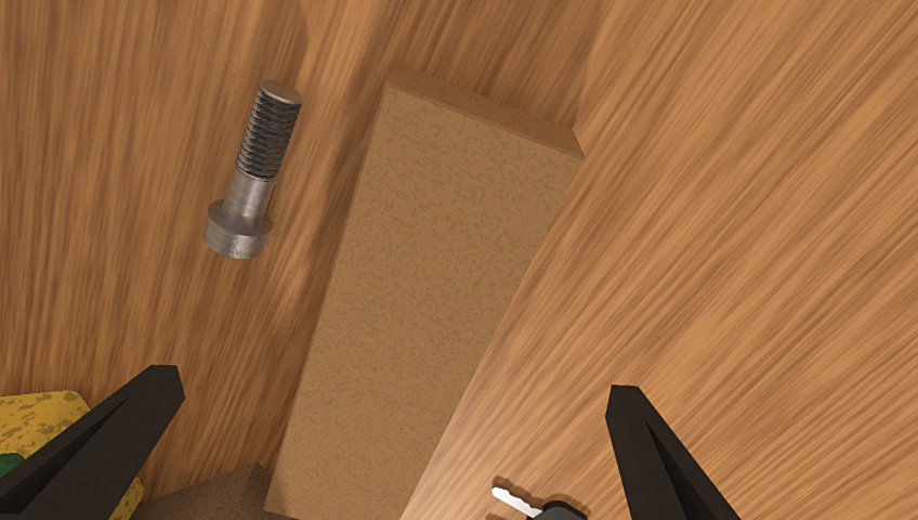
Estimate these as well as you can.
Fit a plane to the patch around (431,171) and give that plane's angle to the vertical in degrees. 90
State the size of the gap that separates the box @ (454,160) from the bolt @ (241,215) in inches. 0.8
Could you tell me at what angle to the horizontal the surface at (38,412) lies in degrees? 90
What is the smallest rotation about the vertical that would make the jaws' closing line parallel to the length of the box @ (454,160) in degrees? 72
